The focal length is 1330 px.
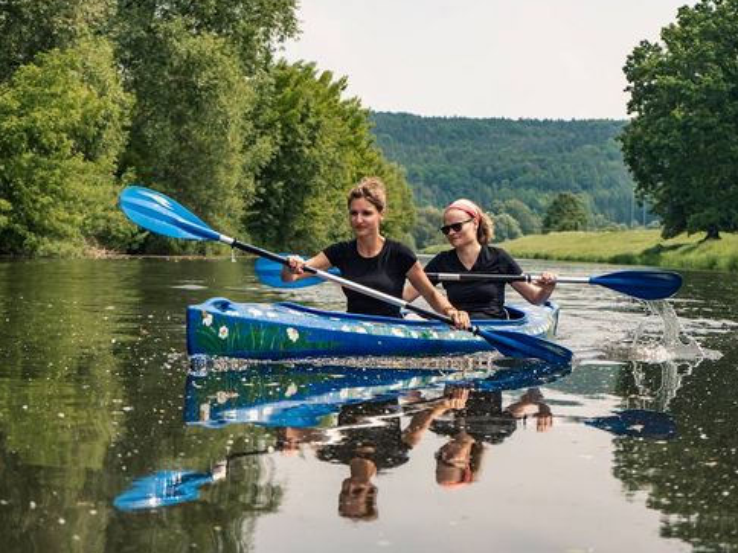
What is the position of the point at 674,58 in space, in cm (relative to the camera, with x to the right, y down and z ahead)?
(1317, -939, 5701)

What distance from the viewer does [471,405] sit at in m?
8.89

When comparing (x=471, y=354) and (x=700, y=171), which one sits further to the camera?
(x=700, y=171)

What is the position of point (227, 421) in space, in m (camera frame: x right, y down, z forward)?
(-0.82, 0.84, 7.76)

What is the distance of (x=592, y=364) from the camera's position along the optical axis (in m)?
12.4

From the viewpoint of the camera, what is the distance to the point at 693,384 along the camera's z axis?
10.5m

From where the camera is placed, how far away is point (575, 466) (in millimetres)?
6524

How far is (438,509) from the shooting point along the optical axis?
213 inches

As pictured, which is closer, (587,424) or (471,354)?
(587,424)

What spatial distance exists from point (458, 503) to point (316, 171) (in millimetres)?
62787

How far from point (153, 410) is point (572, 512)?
3.48 metres

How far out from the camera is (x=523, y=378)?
1093 cm

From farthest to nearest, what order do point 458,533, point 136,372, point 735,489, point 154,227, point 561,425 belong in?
point 154,227, point 136,372, point 561,425, point 735,489, point 458,533

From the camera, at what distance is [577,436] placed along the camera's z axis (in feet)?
24.9

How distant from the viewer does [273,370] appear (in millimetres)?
10960

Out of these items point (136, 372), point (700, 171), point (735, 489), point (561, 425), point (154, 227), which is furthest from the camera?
point (700, 171)

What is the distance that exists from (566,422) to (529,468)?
5.81ft

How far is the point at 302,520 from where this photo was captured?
5130 mm

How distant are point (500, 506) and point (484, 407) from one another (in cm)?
334

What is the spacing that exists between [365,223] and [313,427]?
3373mm

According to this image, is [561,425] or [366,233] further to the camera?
[366,233]

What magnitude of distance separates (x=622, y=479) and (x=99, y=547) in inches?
103

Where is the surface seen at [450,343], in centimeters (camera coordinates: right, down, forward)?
(72, 59, 1168)
